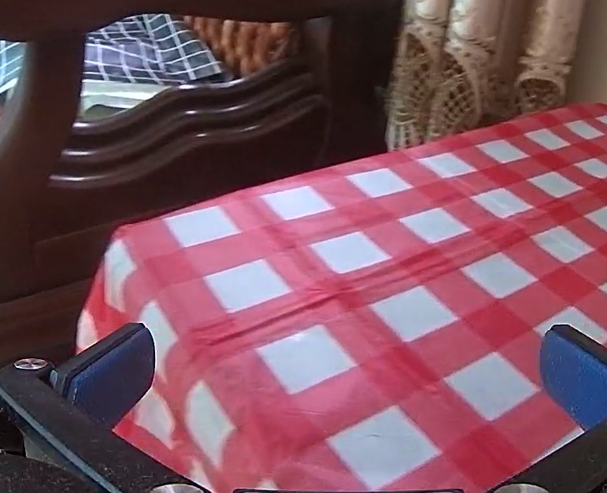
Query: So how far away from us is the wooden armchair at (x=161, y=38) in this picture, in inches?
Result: 36.3
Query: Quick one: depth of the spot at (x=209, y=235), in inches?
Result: 12.6
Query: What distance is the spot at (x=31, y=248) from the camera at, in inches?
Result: 24.1
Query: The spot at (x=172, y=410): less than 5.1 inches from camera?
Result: No
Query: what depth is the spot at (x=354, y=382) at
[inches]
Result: 9.7
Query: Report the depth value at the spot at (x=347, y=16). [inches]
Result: 27.1
